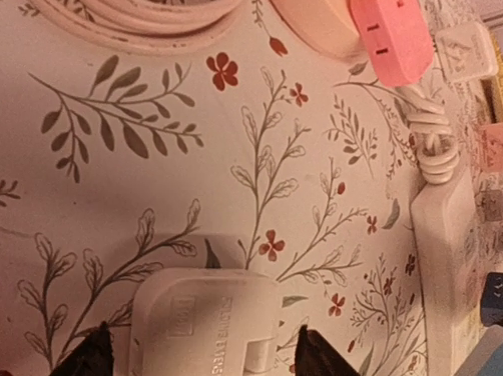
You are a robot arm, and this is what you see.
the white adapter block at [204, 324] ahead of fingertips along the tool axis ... 1.4 cm
